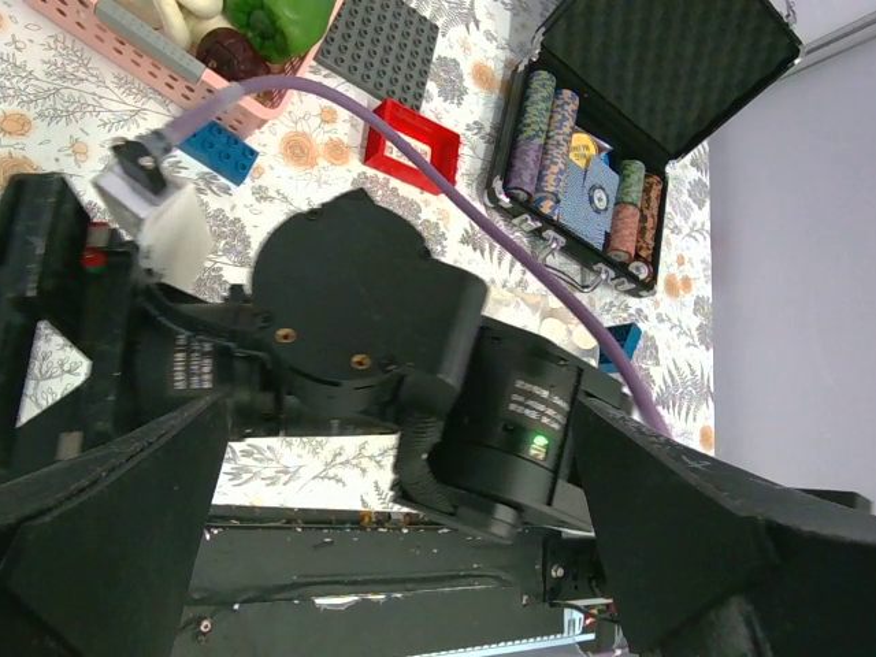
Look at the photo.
In the pointing direction, the distance still to close between the jaws and the green vegetable is 40.2 cm.
Compared with the jaws, the green vegetable is off to the left.
